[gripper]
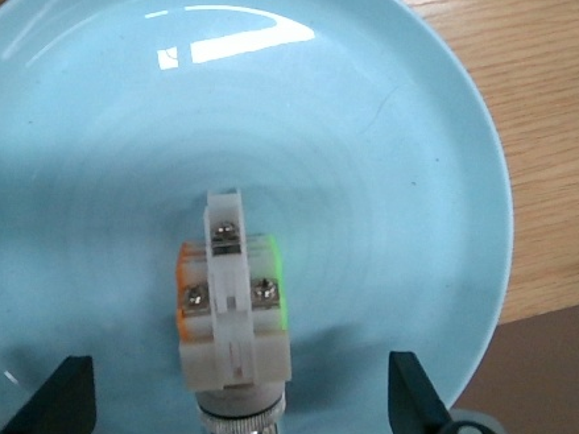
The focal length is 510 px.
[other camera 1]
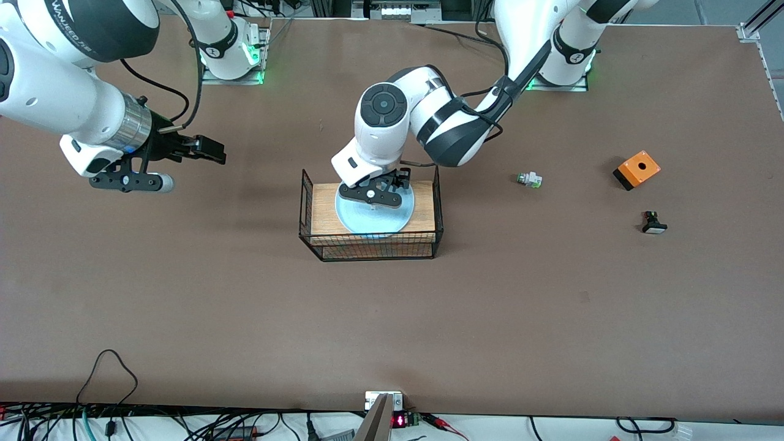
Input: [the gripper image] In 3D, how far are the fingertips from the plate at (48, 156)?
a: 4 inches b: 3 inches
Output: a
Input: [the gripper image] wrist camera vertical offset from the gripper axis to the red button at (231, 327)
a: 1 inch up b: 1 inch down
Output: a
